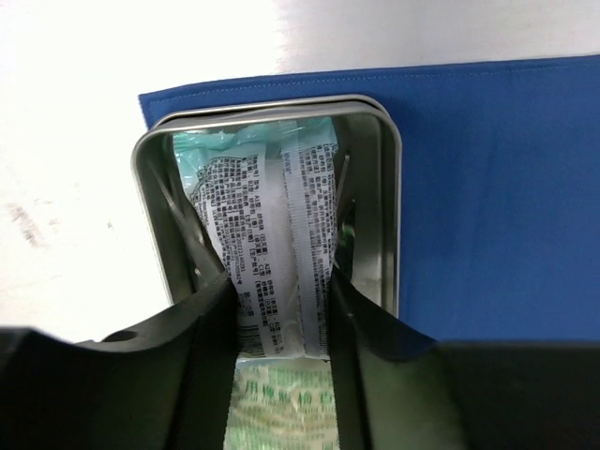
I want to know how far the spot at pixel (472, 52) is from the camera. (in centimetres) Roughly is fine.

13 centimeters.

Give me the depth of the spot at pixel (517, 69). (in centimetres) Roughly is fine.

13 centimeters.

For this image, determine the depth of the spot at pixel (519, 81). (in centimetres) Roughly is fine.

13 centimeters.

